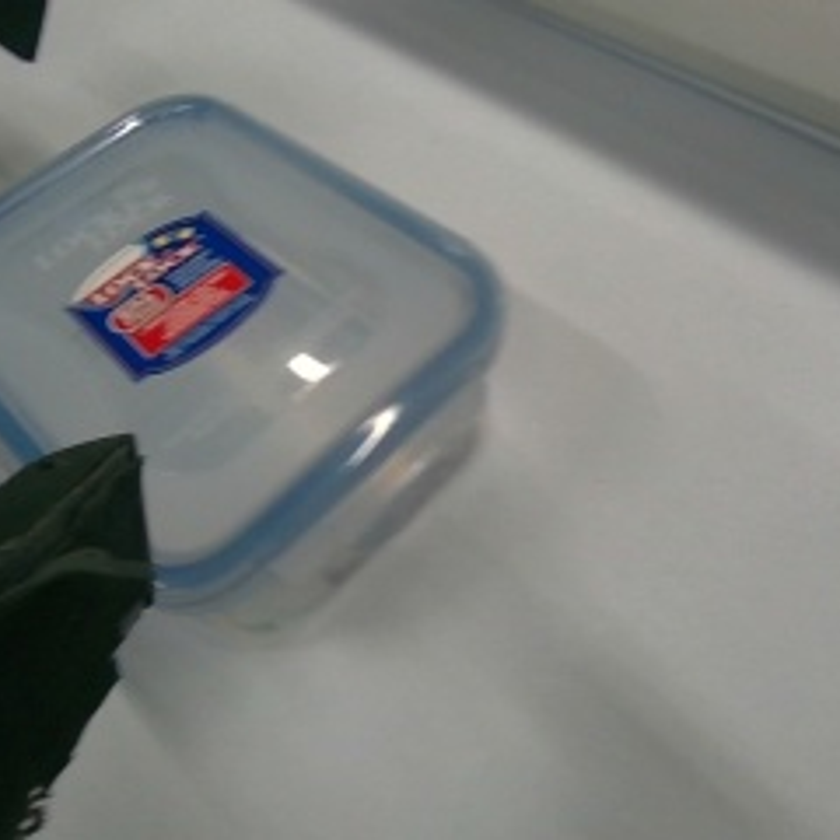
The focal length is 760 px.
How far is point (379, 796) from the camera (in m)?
0.148
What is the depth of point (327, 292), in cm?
15.4
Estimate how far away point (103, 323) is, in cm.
15.7
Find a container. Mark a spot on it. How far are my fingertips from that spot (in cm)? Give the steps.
Where the fingertips would meet: at (492, 463), depth ≈ 11.2 cm
Container: at (194, 295), depth ≈ 15.8 cm
Ahead = object depth - fingertip depth = 15.8 - 11.2 = 4.6 cm
Right of the fingertips ≈ -5.8 cm
Down from the fingertips ≈ -3.2 cm
Straight-line distance = sqrt(ahead^2 + right^2 + down^2) = sqrt(4.6^2 + (-5.8)^2 + (-3.2)^2) = 8.1 cm
